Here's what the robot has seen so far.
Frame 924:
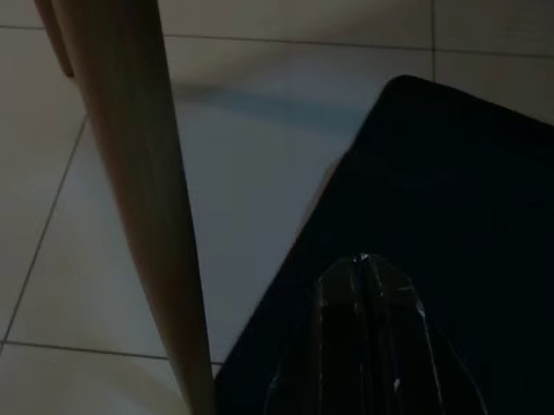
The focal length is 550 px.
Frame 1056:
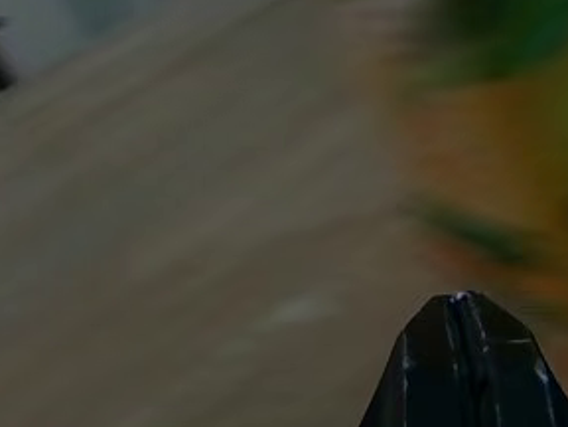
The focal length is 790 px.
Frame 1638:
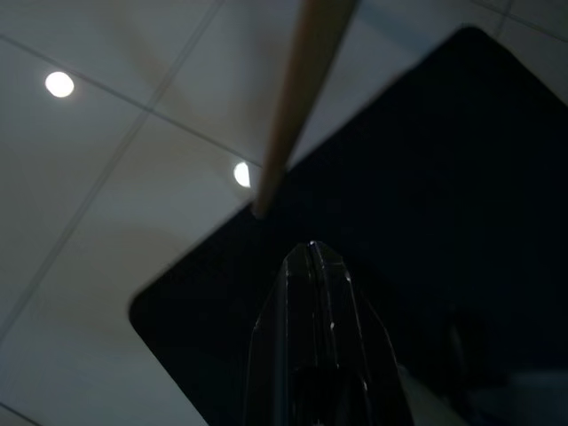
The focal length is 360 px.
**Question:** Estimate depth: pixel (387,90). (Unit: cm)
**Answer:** 76.6

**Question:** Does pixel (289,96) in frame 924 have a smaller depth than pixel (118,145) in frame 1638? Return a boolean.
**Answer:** false

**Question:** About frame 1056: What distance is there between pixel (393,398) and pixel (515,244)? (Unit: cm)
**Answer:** 7.1

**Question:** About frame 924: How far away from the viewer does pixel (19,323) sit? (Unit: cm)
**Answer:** 75.8

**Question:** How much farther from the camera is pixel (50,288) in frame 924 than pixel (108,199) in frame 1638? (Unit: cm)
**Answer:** 10.6

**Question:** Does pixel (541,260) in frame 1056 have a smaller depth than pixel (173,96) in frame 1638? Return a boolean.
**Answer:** true

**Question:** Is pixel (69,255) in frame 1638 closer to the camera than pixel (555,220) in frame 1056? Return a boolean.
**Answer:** false

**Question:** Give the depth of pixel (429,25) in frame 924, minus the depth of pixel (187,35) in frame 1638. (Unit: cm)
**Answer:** 20.1

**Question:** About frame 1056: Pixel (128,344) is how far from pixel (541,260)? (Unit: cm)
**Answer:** 17.4

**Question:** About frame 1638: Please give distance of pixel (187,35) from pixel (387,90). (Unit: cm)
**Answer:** 45.9

